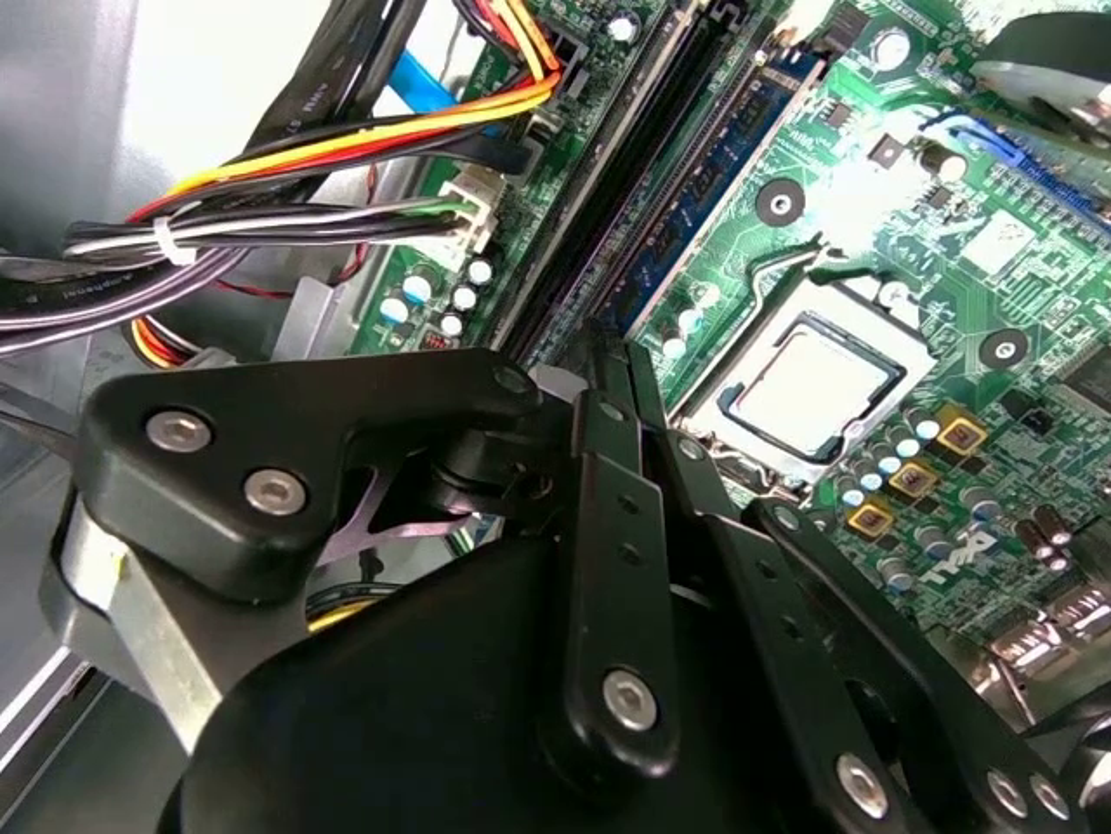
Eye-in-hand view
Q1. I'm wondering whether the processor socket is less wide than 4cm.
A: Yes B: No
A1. B

